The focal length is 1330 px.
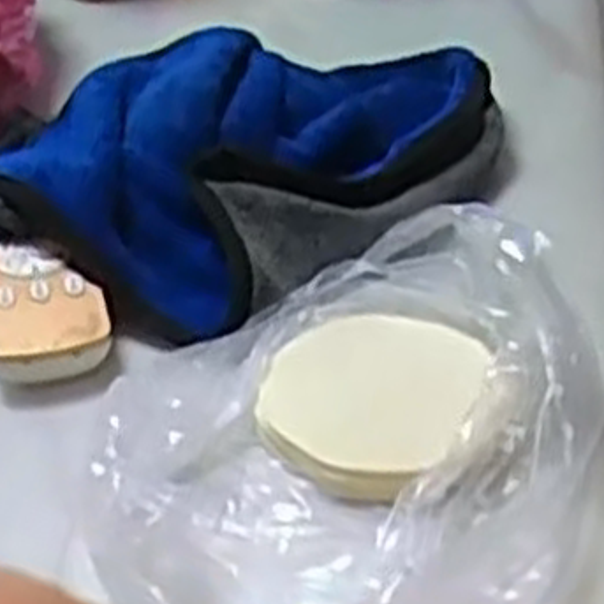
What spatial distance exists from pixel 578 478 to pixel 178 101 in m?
0.232

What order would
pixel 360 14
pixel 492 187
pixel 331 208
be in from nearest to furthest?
pixel 331 208
pixel 492 187
pixel 360 14

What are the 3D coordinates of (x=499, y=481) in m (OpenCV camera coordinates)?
(0.060, 0.054, 0.426)

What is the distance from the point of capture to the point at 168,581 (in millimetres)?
372

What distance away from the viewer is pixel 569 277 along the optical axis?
51.6 cm

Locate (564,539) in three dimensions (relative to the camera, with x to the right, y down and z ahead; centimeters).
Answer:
(7.6, 6.8, 41.0)

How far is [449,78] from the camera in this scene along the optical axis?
607 millimetres

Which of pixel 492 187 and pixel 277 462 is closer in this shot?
pixel 277 462

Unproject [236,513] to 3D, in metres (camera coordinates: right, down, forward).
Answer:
(-0.017, 0.055, 0.360)

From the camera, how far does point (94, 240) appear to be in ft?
1.655

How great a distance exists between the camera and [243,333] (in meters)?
0.477

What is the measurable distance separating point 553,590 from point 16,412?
191mm

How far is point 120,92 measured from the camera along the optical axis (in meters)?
0.563

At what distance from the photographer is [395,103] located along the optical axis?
1.877ft

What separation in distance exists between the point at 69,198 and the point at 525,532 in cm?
21.0

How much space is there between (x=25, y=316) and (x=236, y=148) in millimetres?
113

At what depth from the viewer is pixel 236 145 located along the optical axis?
0.542 metres

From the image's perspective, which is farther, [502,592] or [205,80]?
[205,80]

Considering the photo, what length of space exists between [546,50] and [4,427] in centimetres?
36.7

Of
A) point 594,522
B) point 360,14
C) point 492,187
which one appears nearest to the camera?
point 594,522

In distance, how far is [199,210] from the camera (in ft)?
1.711

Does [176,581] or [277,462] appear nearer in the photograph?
[176,581]

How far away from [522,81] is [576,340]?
245mm
